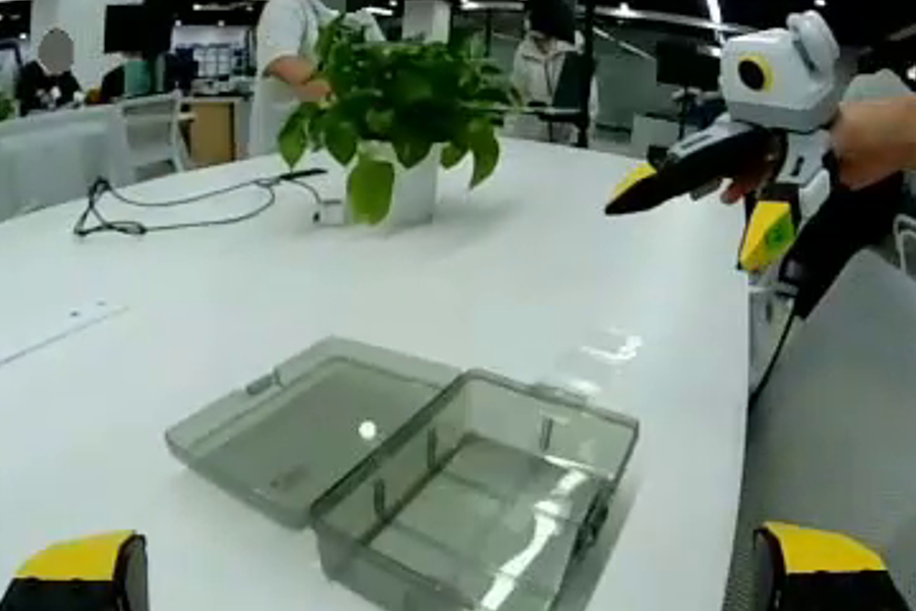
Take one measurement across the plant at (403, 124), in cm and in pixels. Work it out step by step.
Actual size: about 24.6 cm
Edge pixels: (332, 95), (494, 162)
Apparent size = sqrt((494 - 332)^2 + (162 - 95)^2) = 175 px
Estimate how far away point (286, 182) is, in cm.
104.3
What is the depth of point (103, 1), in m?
3.825
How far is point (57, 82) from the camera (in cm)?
279.3
